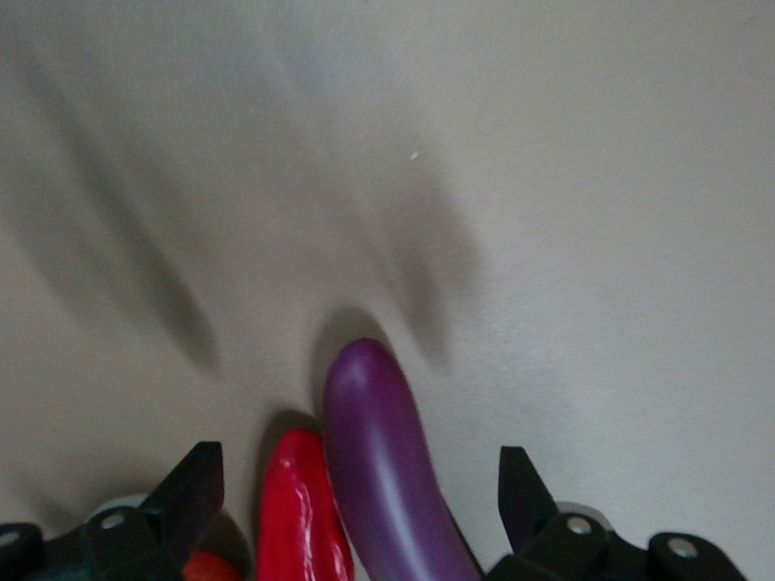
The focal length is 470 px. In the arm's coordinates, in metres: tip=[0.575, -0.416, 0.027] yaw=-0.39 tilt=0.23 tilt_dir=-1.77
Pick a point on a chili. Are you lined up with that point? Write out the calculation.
Chili: at (302, 508)
Going straight down, the gripper lands at: (361, 473)
Offset right in the picture ≈ -0.023 m
Offset up in the picture ≈ -0.019 m
Picture right, in the arm's axes = (cos(yaw), sin(yaw)) = (cos(-0.39), sin(-0.39)) = (0.925, -0.380)
Picture up, in the arm's axes = (-sin(yaw), cos(yaw)) = (0.380, 0.925)
Move = offset right · picture right + offset up · picture up = -0.023 · (0.925, -0.380) + (-0.019) · (0.380, 0.925) = (-0.028, -0.009) m
Target = tip + move = (0.575, -0.416) + (-0.028, -0.009) = (0.547, -0.425) m
Distance to move = √((-0.028)² + (-0.009)²) = 0.029 m
Lined up (within 0.02 m)? 0.029 ≥ 0.02, so no
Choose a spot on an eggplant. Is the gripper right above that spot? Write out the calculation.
Eggplant: at (385, 472)
Going straight down, the gripper lands at: (361, 473)
Offset right in the picture ≈ 0.008 m
Offset up in the picture ≈ 0.002 m
Picture right, in the arm's axes = (cos(yaw), sin(yaw)) = (cos(-0.39), sin(-0.39)) = (0.925, -0.380)
Picture up, in the arm's axes = (-sin(yaw), cos(yaw)) = (0.380, 0.925)
Move = offset right · picture right + offset up · picture up = 0.008 · (0.925, -0.380) + 0.002 · (0.380, 0.925) = (0.008, -0.001) m
Target = tip + move = (0.575, -0.416) + (0.008, -0.001) = (0.583, -0.417) m
Distance to move = √(0.008² + (-0.001)²) = 0.008 m
Lined up (within 0.02 m)? 0.008 < 0.02, so yes
